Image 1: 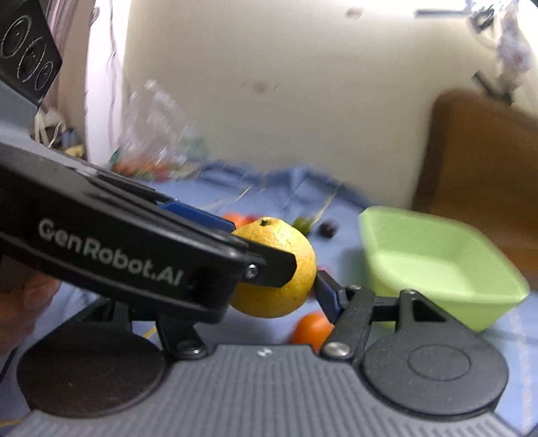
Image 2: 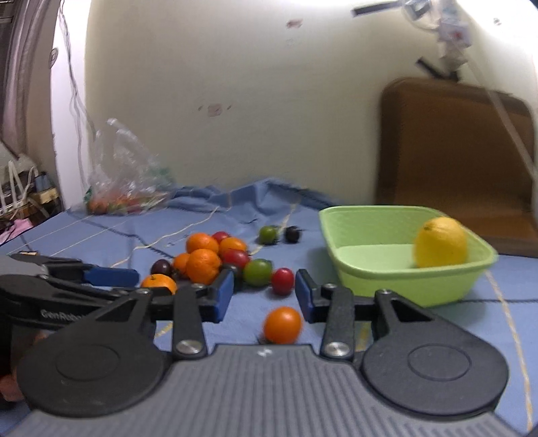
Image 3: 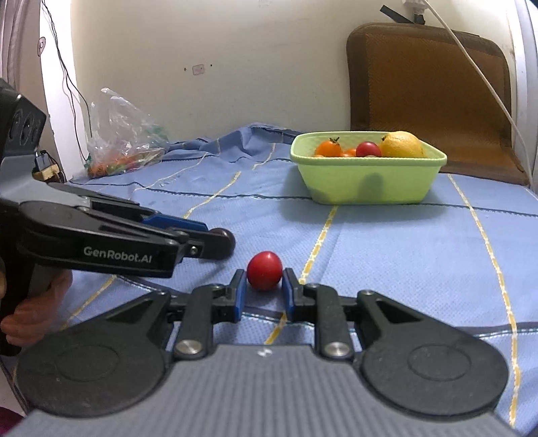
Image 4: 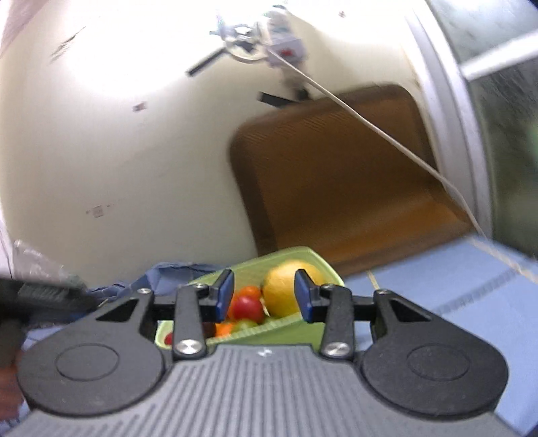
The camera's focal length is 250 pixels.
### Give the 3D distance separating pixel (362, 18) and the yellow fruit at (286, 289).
roughly 20.8 inches

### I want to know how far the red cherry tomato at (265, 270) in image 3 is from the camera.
It's roughly 5.3 inches from the lens.

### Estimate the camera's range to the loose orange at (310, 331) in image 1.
Roughly 6.0 inches.

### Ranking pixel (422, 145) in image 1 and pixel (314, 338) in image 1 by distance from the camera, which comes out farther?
Probably pixel (422, 145) in image 1.

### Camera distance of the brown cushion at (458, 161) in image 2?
The brown cushion at (458, 161) in image 2 sits about 13.2 inches away.

